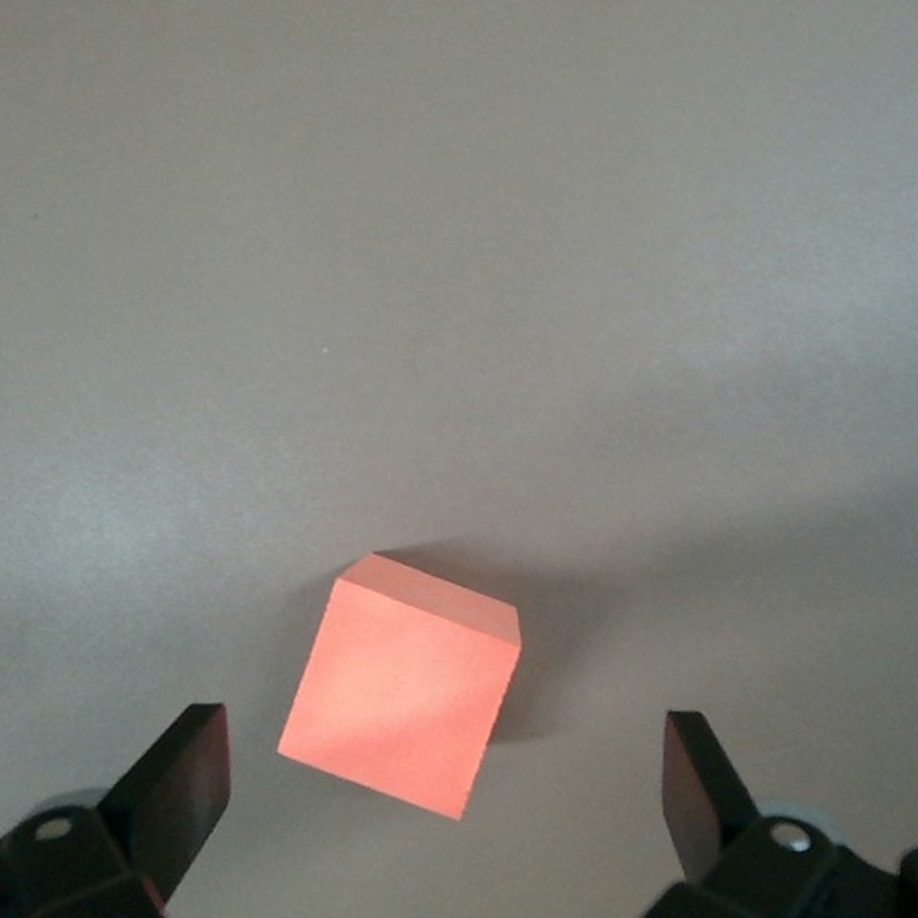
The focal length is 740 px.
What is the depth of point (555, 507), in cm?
29.1
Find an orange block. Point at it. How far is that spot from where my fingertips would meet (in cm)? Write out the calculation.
Where the fingertips would meet: at (447, 747), depth ≈ 16.4 cm
Orange block: at (400, 683), depth ≈ 23.4 cm
Ahead = object depth − fingertip depth = 23.4 − 16.4 = 7.0 cm
Right of the fingertips ≈ -1.9 cm
Down from the fingertips ≈ 0.6 cm
Distance = √(ahead² + right² + down²) = √(7.0² + (-1.9)² + 0.6²) = 7.3 cm
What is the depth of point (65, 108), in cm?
29.1
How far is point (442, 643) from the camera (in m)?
0.233
